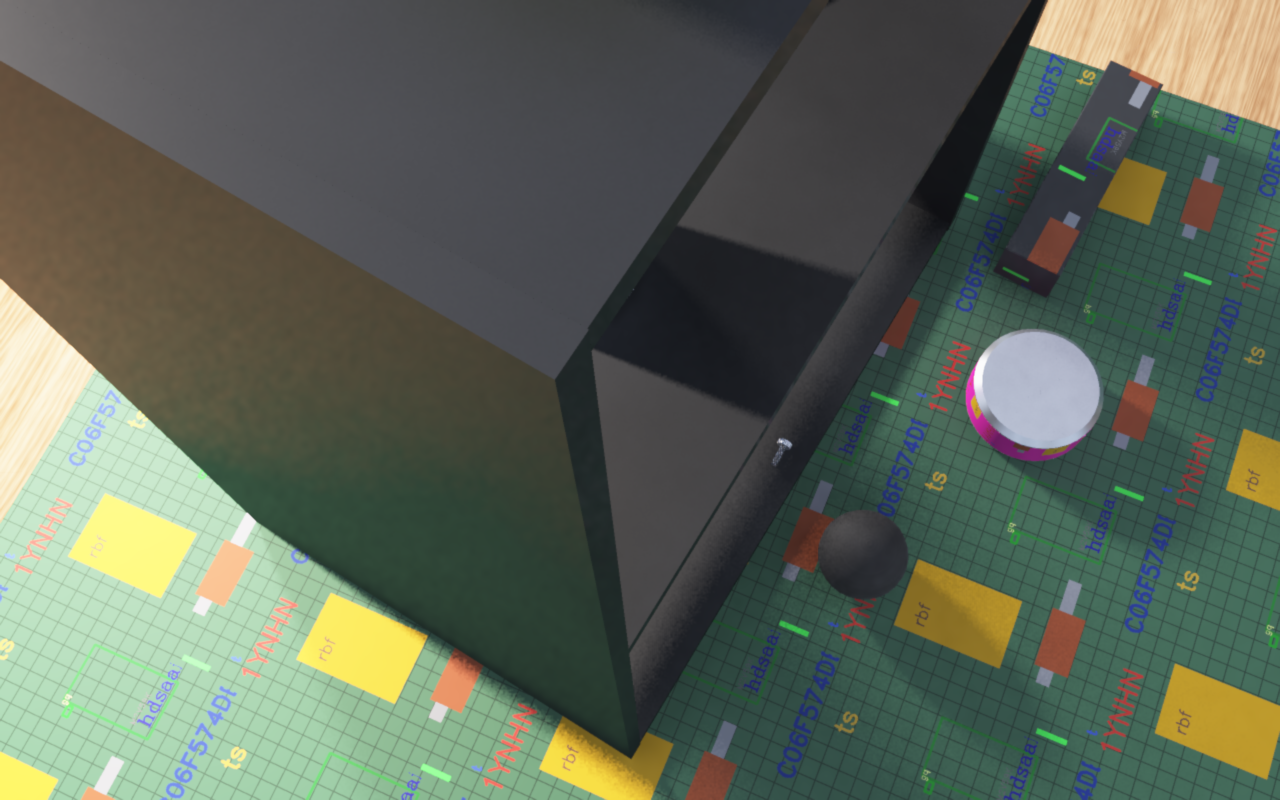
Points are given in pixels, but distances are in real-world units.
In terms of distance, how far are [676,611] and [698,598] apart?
0.054ft

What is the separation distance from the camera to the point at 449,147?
25.0cm

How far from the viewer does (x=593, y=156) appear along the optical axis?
0.249 meters

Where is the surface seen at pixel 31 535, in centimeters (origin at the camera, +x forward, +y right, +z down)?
(89.4, -40.6, 9.0)

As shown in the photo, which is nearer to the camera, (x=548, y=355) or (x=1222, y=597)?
(x=548, y=355)

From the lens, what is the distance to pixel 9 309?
172.3cm

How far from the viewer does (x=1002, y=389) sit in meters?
0.883

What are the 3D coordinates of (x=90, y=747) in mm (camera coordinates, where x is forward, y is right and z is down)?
(845, -346, 219)

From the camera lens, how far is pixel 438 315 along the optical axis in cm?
23.9

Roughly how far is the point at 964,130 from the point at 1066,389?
18.3 cm

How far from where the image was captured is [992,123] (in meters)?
0.832

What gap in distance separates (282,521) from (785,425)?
334mm

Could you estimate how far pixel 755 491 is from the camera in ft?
2.907

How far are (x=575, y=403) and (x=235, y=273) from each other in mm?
96

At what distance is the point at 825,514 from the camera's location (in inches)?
35.09

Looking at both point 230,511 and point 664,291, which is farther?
point 230,511

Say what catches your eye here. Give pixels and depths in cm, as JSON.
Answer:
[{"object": "can", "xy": [1034, 395], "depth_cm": 88.2}, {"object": "box", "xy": [1078, 179], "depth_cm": 93.6}]

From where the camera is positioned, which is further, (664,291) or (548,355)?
(664,291)
